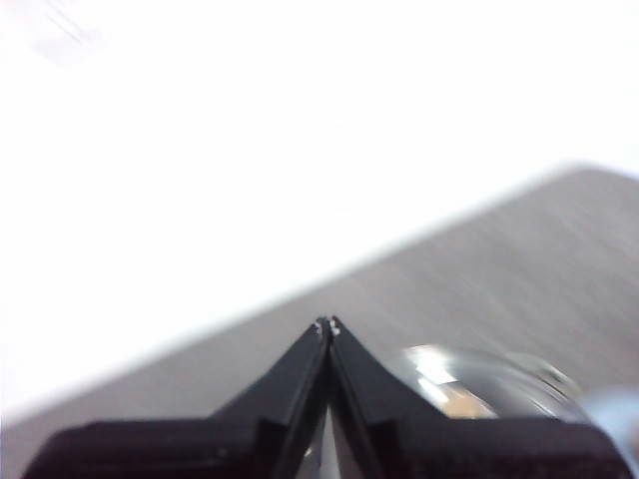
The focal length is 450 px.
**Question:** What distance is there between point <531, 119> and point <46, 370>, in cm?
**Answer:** 105.8cm

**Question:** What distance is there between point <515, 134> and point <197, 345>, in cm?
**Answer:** 79.6cm

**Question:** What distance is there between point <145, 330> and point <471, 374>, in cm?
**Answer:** 56.4cm

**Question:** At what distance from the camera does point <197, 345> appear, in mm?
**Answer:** 802mm

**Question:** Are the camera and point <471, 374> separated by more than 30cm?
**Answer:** yes

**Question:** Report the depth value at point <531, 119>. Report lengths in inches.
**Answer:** 39.6in

